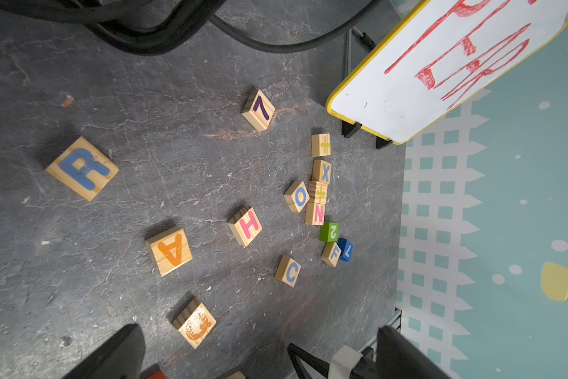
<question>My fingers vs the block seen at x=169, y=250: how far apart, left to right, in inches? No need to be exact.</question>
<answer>left 3 in</answer>
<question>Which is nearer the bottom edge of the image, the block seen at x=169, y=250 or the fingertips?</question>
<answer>the fingertips</answer>
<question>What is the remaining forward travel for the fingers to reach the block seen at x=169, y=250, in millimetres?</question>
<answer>102 mm</answer>
